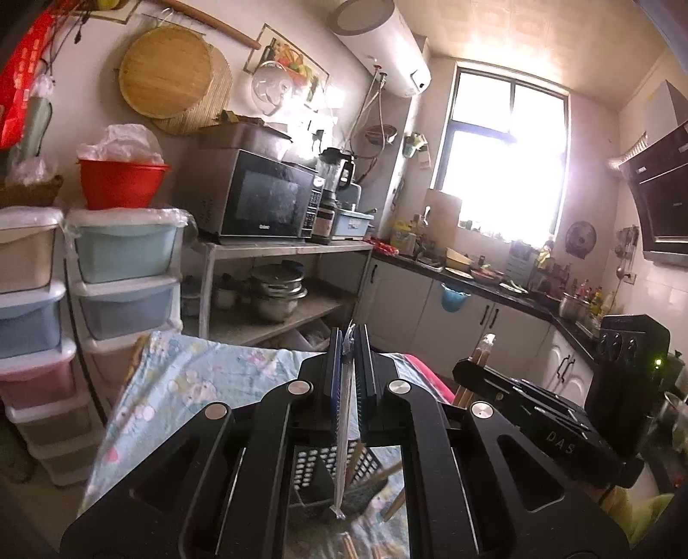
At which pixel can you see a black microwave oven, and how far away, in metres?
(258,198), 0.772 metres

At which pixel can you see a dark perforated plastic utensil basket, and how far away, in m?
[309, 469], 0.285 m

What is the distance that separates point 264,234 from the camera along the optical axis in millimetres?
853

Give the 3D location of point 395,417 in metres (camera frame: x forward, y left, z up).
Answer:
(0.069, -0.016, -0.042)

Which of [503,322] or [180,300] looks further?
[503,322]

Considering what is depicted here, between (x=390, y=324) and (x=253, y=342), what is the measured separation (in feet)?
3.216

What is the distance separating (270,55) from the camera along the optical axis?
34.79 inches

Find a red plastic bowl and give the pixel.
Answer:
(122,183)

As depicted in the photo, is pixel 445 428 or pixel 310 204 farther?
pixel 310 204

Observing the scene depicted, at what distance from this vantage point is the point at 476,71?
5.614 feet

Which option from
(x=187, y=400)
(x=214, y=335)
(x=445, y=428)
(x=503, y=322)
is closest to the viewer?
(x=445, y=428)

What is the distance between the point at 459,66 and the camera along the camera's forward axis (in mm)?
1747

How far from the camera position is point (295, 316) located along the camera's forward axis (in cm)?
120.7

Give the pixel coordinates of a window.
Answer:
(502, 159)

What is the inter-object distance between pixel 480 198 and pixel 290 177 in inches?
65.89

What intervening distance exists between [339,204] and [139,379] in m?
1.285

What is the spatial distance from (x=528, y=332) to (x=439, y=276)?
668mm

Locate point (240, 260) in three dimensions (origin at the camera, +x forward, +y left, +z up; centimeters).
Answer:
(119.4, 48.8, 6.5)

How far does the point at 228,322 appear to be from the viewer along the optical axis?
3.166 ft

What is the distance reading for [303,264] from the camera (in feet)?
5.734

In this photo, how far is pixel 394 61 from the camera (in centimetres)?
122.5
